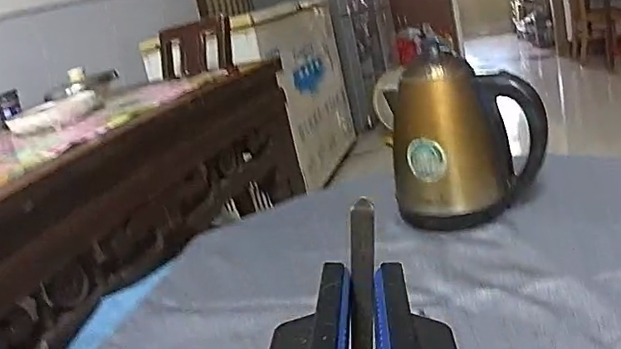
Question: Would the centre of the photo get closer to the gold kettle if the gold kettle were nudged slightly rightward?
Answer: no

Question: Is the gold kettle most distant from the left or right edge of the photo?
Answer: left

